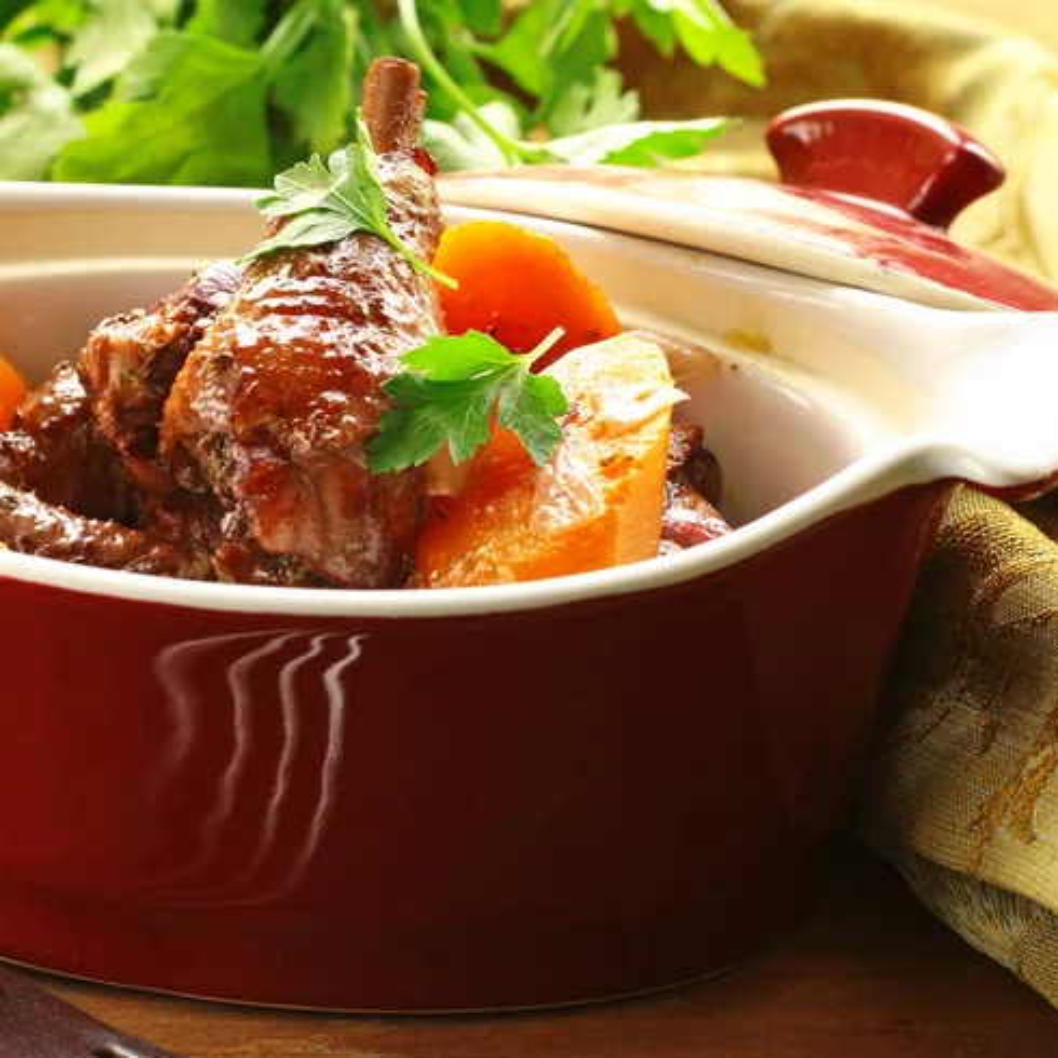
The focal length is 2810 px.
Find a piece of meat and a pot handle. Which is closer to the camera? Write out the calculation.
Piece of meat: pixel (314, 391), depth ≈ 44.6 cm
Pot handle: pixel (884, 156), depth ≈ 57.4 cm
Depths: 44.6 < 57.4
Closer to the camera: piece of meat
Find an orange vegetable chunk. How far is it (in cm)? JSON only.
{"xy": [568, 486], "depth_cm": 45.2}
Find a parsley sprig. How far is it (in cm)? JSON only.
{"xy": [335, 206], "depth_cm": 47.1}
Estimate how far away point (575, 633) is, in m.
0.418
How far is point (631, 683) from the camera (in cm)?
43.0
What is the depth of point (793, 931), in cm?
49.2
